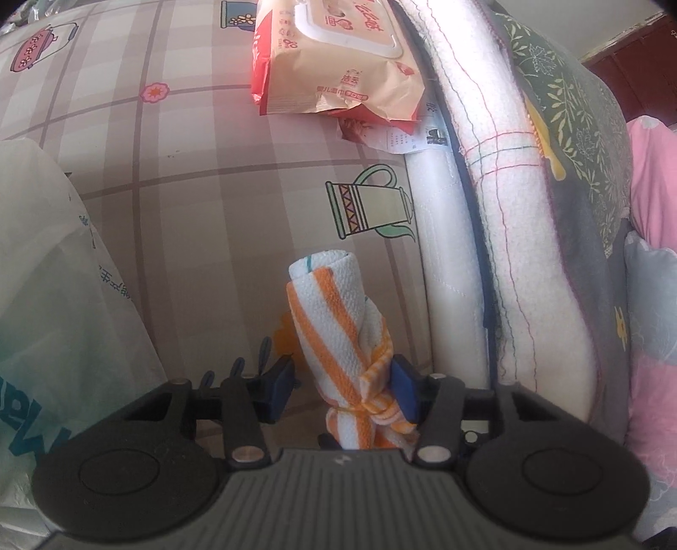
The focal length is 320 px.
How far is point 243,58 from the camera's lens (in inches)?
7.44

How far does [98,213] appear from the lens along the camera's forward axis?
0.457 ft

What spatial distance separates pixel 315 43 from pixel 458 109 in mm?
106

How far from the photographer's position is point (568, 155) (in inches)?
7.89

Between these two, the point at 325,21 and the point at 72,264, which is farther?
the point at 325,21

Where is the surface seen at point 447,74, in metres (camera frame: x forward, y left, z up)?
(0.182, -0.076, 0.156)

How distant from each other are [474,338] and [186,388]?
0.18 meters

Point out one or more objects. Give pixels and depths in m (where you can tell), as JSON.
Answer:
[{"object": "checked bed sheet", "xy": [178, 220], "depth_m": 0.159}, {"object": "knotted towel", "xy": [339, 334], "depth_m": 0.131}, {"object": "plastic bag", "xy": [54, 322]}]

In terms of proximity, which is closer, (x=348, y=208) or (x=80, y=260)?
(x=80, y=260)

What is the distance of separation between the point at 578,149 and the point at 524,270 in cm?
14.8

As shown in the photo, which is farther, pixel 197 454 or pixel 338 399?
pixel 338 399

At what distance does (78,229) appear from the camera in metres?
0.10

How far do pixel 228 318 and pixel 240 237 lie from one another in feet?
0.15

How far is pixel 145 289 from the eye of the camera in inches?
5.78

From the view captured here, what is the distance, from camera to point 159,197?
15.6 cm

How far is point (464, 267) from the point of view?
0.20 metres

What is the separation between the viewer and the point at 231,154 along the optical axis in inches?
6.93

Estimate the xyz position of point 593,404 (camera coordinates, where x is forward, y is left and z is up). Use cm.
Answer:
(16.7, -18.5, -8.5)
